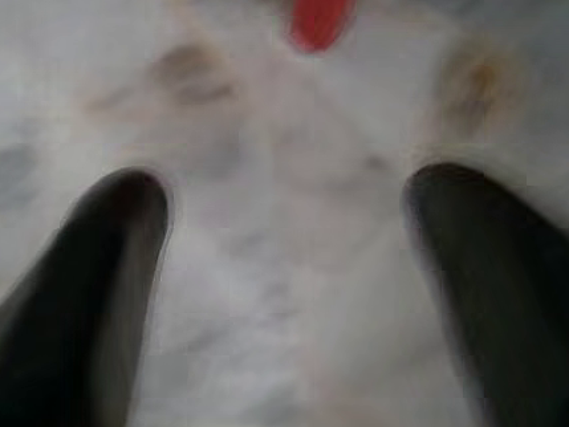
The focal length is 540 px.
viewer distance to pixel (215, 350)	26.6 inches
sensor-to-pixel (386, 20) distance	32.2 inches
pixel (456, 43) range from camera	32.6 inches
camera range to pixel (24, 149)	27.2 inches
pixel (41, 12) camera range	28.9 inches
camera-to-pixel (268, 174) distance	28.6 inches
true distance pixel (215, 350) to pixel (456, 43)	22.7 inches
